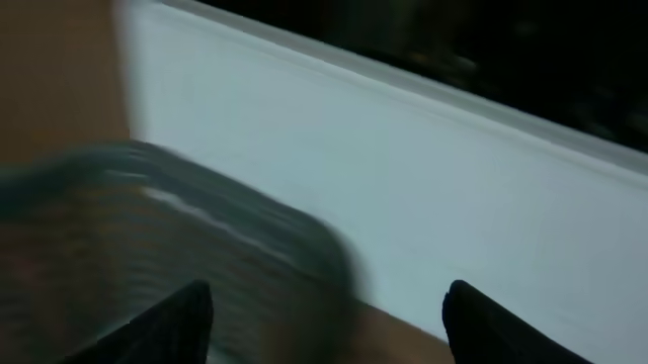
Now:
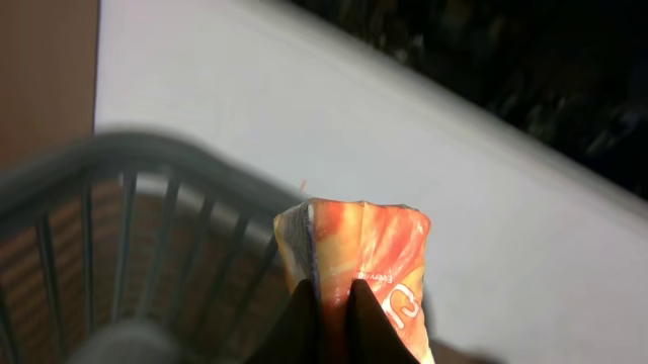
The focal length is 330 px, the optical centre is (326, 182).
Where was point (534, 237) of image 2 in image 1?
[582, 240]
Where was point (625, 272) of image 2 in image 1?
out of view
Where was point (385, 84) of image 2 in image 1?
[377, 85]
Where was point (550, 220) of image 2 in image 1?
[599, 218]
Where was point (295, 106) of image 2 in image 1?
[299, 119]
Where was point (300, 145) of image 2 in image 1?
[310, 155]
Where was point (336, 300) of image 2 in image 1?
moved
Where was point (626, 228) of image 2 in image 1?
out of view
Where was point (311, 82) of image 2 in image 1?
[309, 94]
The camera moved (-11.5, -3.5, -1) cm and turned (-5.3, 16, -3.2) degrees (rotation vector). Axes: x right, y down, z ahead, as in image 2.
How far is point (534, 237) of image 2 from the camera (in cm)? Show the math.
Match in image 1: (582, 240)
Lens distortion: small
Without the rotation = (582, 240) rotated by (5.3, -16, 3.2) degrees = (454, 212)
Shift in x = 454 - 534 = -80 px
Pixels from centre = 454 - 326 = 128 px
Depth = (focal length × move right - pixels from centre × move ahead) / shift = (330 × (-11.5) - 128 × (-1)) / (-80) = (-3795 - (-128)) / (-80) = -3667 / (-80) = 45.8 cm
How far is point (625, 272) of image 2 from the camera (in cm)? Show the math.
Match in image 1: out of view, so can't triangulate
Depth by eye ≈ 46.2 cm
